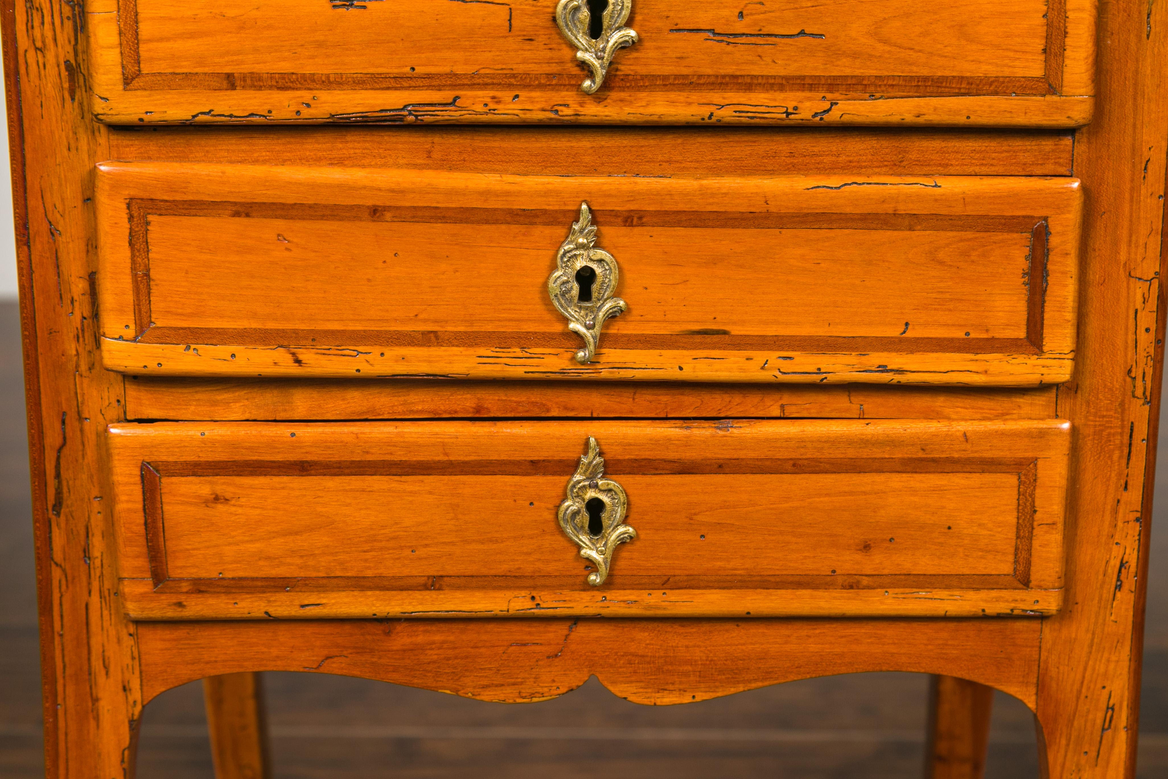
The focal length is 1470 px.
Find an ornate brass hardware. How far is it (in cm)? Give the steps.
Pixel: (585, 285)
Edges: (581, 203), (590, 360)
Size in the image = sqrt((590 - 581)^2 + (360 - 203)^2) = 157 px
Real size ≈ 6.0 cm
Distance from the camera = focal length * real size / size in the image = 1470 * 6.0 / 157 = 56.2 cm
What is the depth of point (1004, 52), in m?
0.551
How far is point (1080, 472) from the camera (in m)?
0.584
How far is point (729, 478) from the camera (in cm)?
58.2
